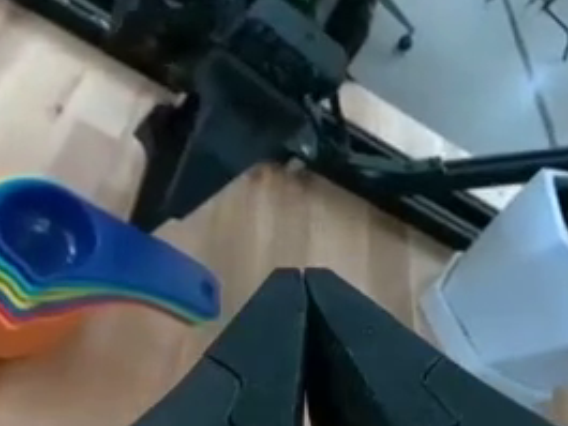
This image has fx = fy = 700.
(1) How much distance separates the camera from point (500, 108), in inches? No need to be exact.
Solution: approx. 130 inches
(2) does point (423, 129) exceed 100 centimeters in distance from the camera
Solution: no
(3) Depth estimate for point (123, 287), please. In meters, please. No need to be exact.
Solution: approx. 0.33 meters
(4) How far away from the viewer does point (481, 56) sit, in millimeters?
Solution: approx. 3625 millimeters
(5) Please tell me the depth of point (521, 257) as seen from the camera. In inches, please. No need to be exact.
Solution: approx. 20 inches
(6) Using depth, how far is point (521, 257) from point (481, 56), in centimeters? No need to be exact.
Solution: approx. 335 centimeters
